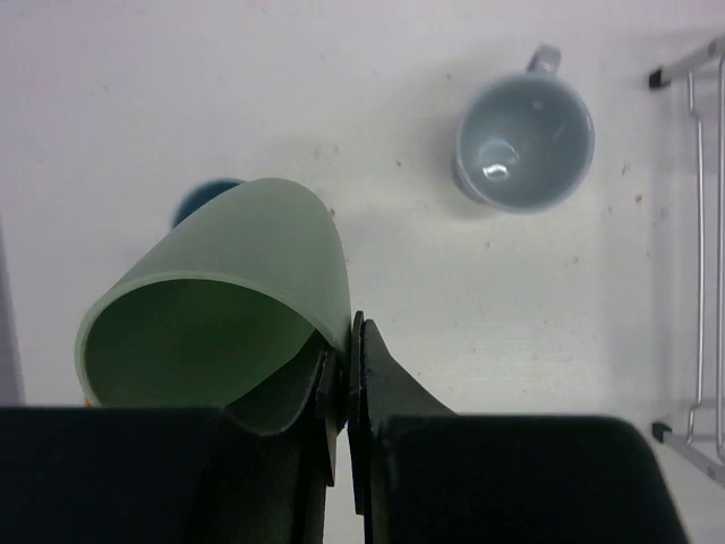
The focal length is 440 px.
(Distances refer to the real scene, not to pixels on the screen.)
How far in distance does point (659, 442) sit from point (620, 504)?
430mm

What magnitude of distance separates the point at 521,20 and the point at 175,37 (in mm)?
291

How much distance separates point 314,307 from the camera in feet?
0.39

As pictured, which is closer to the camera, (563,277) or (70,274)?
(563,277)

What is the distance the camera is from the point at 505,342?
1.256 feet

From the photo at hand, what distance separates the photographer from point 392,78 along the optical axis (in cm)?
36.7

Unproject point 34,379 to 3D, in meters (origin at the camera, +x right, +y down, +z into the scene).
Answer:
(-0.320, 0.099, 0.417)

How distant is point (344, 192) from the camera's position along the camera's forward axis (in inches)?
14.91

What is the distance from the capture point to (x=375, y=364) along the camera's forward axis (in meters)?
0.10

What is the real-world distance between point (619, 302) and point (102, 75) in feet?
1.60

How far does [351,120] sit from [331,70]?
0.04 m

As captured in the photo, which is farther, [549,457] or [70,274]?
[70,274]

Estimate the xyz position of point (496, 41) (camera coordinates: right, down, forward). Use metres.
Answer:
(0.104, -0.191, 0.358)

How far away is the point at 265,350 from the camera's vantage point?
176mm

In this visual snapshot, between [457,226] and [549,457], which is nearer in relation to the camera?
[549,457]

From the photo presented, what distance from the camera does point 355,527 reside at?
16.17 inches

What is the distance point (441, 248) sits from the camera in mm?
378
